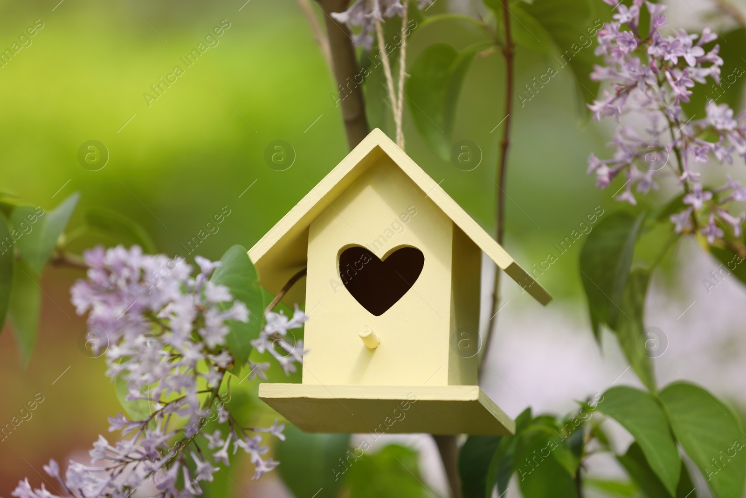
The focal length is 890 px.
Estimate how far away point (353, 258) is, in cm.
40.4
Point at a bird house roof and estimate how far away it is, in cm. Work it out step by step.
Location: (298, 220)
Opposite edges: (248, 251), (486, 231)
Size in pixels = sqrt((486 - 248)**2 + (251 - 231)**2) = 239 px
True size ~ 9.4 cm
Distance = focal length * true size / size in pixels = 890 * 9.4 / 239 = 35.0 cm
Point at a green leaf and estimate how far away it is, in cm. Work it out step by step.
Location: (607, 267)
Opposite edges: (597, 340), (618, 213)
Size in pixels = sqrt((618 - 597)**2 + (340 - 213)**2) = 129 px
True size ~ 6.0 cm
Distance = focal length * true size / size in pixels = 890 * 6.0 / 129 = 41.4 cm
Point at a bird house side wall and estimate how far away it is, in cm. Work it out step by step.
Location: (465, 311)
Opposite edges: (463, 384), (465, 234)
Size in pixels = sqrt((465 - 463)**2 + (384 - 234)**2) = 150 px
True size ~ 6.2 cm
Distance = focal length * true size / size in pixels = 890 * 6.2 / 150 = 36.8 cm
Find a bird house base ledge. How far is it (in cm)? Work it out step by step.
Location: (389, 408)
Opposite edges: (259, 396), (514, 423)
Size in pixels = sqrt((514 - 259)**2 + (423 - 396)**2) = 256 px
True size ~ 9.7 cm
Distance = focal length * true size / size in pixels = 890 * 9.7 / 256 = 33.7 cm
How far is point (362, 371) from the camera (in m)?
0.35
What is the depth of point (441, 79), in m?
0.43
